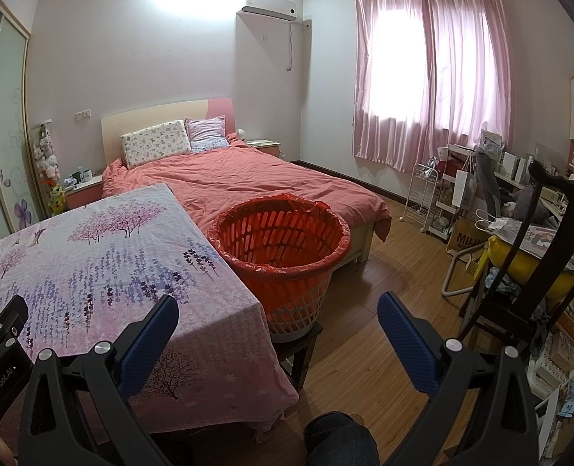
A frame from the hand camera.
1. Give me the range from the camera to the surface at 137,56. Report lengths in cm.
approximately 154.1 centimetres
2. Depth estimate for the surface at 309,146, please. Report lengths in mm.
approximately 3228 millimetres
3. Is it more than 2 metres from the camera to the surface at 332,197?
no
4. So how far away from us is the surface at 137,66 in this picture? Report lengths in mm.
approximately 1603 millimetres
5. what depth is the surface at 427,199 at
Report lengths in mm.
approximately 2064 millimetres
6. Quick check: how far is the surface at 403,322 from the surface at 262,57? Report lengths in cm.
approximately 320.4 centimetres
